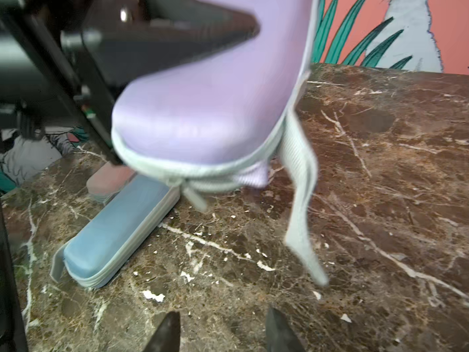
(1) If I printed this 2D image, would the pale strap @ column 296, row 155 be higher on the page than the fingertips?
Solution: Yes.
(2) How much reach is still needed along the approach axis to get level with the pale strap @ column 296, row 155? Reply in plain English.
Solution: 2.3 cm ahead.
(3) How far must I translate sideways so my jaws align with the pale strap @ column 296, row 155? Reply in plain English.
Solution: Should be 3.0 cm right.
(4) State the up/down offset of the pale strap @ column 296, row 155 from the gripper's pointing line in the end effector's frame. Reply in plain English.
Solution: Moving 6.1 cm up aligns it.
